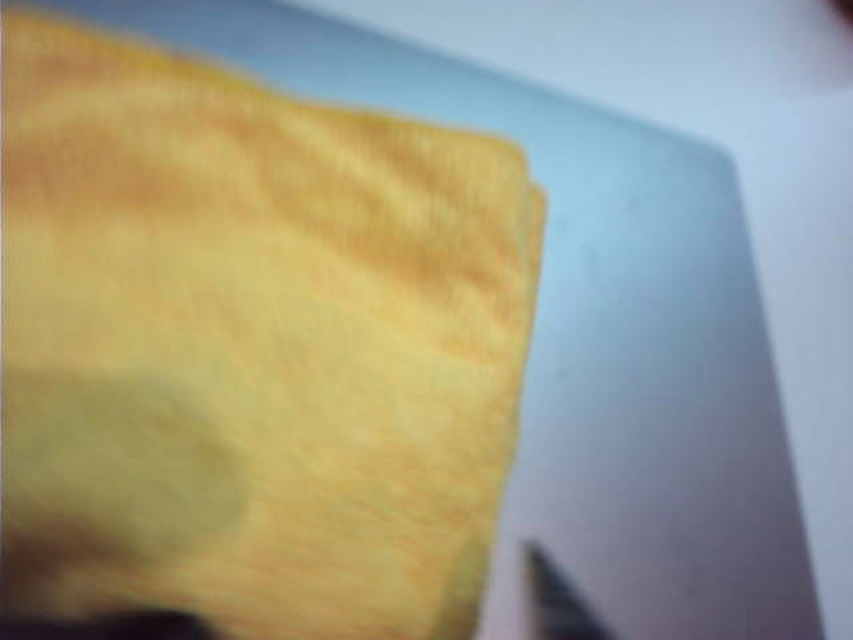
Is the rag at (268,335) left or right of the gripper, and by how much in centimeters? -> 2.7 left
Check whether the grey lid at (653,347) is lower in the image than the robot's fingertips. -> no
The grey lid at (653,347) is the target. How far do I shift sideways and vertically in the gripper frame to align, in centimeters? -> 7.8 right / 2.3 down
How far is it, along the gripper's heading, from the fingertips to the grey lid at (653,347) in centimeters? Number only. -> 10.3
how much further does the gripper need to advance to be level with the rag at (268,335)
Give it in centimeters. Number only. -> 4.6
